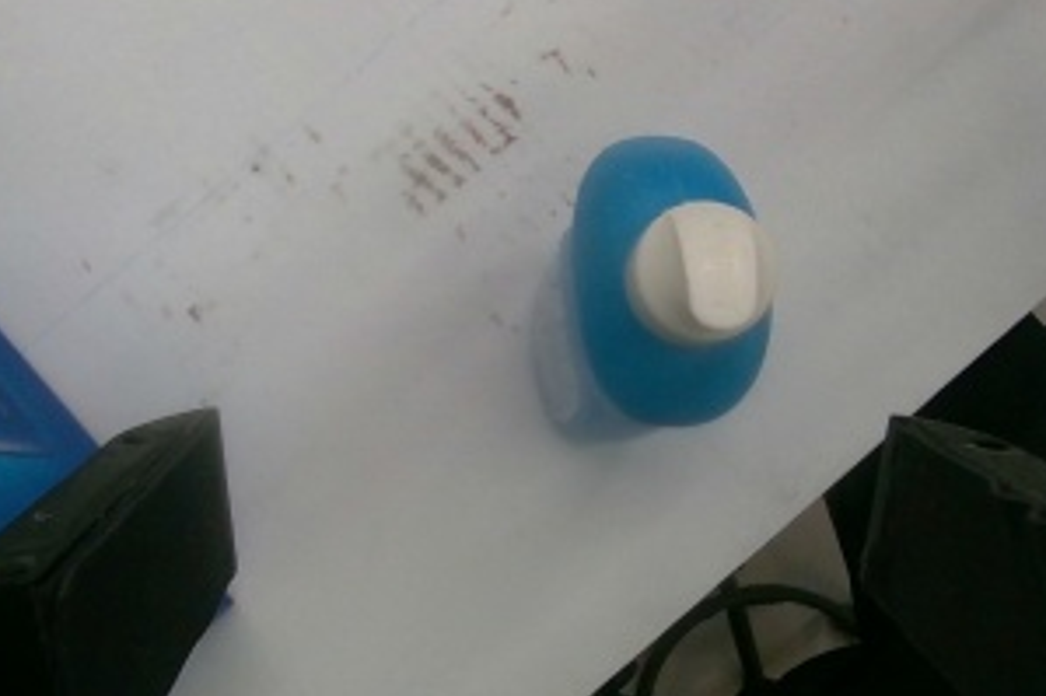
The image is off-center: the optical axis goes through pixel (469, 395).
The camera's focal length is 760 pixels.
Give the blue bottle's coordinates in the camera frame, in m, with axes x right, y up, z backward. (0.042, 0.017, -0.176)
